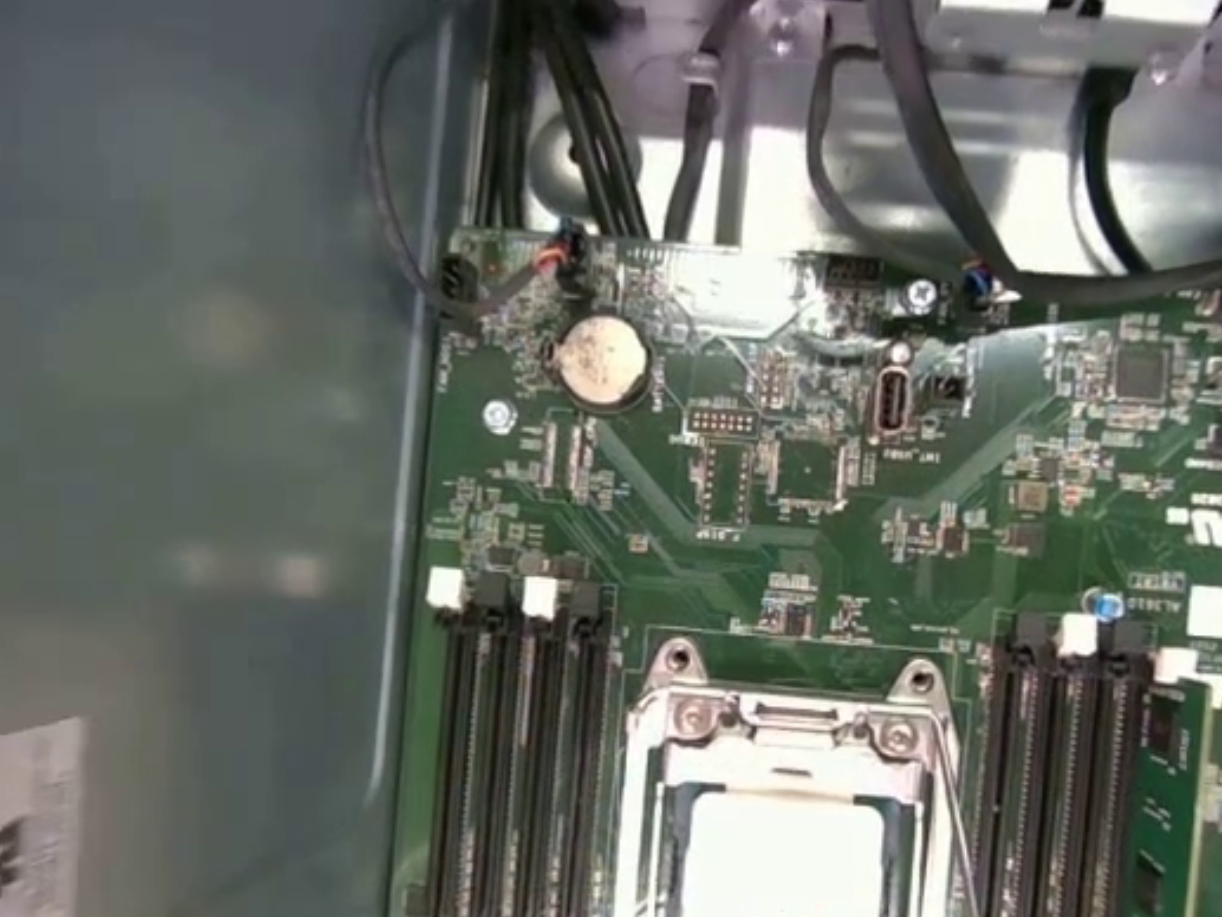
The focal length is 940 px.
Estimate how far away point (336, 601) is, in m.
0.186
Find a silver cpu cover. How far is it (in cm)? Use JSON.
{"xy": [774, 807], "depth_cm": 20.7}
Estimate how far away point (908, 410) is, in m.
0.202
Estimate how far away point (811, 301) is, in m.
0.216
